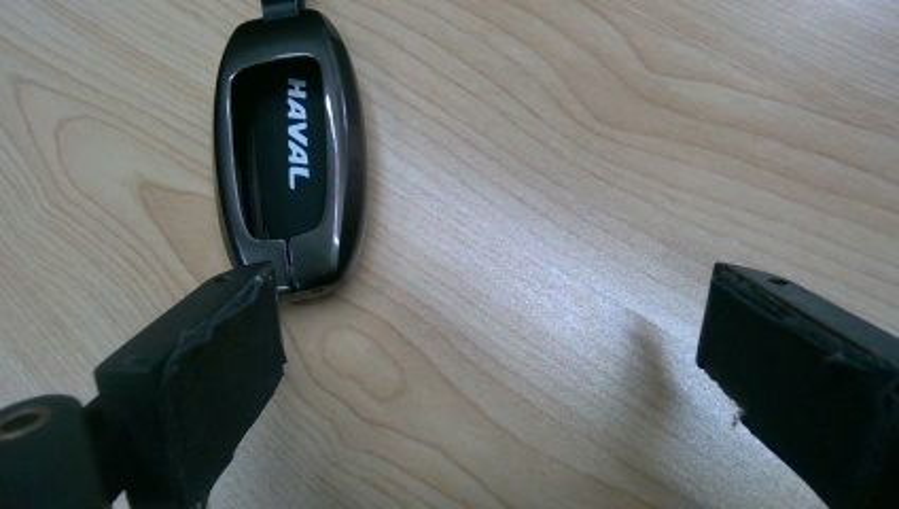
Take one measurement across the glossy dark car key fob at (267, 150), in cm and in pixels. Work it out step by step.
True size ≈ 3.9 cm
Edge pixels: (215, 154), (363, 143)
Size in pixels = sqrt((363 - 215)^2 + (154 - 143)^2) = 148 px
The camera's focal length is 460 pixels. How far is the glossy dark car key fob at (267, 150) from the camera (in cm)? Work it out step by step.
Depth = focal length * true size / size in pixels = 460 * 3.9 / 148 = 12.1 cm
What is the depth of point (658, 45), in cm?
14.3
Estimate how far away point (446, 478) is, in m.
0.106
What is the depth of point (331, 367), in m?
0.117
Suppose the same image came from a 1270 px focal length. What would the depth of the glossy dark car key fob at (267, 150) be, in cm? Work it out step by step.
Depth = focal length * true size / size in pixels = 1270 * 3.9 / 148 = 33.5 cm
